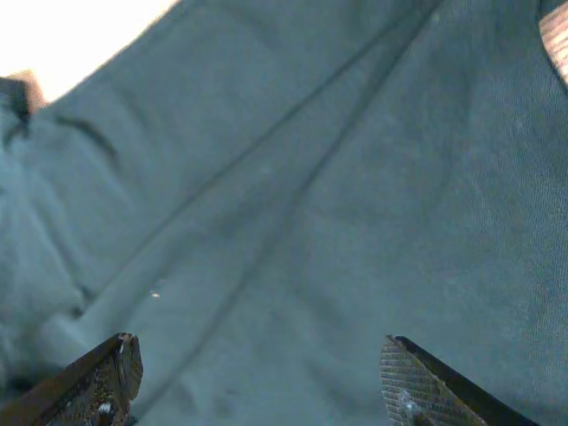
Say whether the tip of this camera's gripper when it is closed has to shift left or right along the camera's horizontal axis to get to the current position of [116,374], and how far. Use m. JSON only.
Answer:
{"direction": "left", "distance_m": 0.030}

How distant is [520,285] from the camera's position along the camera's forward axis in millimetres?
185

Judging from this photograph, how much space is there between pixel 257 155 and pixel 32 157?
230 mm

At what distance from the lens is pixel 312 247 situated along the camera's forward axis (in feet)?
0.74

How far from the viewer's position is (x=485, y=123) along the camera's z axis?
18.3 centimetres

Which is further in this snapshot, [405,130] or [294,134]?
[294,134]

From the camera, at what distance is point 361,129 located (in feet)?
0.68

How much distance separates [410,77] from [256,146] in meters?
0.09

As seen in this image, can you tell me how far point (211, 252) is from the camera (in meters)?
0.26

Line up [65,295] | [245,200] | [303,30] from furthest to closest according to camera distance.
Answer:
[65,295] > [245,200] > [303,30]

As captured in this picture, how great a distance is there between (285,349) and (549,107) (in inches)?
7.40

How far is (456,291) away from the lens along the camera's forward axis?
0.20 metres

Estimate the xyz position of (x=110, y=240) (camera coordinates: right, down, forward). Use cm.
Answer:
(-13.9, 2.2, 29.9)

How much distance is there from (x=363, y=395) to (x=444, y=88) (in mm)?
172

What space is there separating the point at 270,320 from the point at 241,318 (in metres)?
0.02

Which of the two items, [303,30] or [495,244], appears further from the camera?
[303,30]

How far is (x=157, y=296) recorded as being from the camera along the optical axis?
28.3 cm

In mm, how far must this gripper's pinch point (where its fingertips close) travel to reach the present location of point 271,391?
175

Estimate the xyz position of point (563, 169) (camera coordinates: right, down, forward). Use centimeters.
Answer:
(12.1, -1.9, 17.3)

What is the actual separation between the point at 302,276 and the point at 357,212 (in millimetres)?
52

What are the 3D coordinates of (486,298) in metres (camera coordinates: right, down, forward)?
(0.098, 0.042, 0.191)

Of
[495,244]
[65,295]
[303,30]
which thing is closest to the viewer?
[495,244]

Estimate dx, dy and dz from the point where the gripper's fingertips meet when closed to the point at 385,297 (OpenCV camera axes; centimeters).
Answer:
(6.1, 1.1, 11.7)

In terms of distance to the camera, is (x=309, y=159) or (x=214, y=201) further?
(x=214, y=201)

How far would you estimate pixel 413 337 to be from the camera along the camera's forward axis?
20.8 centimetres

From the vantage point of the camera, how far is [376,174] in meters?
0.21

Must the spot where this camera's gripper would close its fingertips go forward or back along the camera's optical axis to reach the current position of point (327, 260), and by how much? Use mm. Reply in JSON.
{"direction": "forward", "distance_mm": 129}
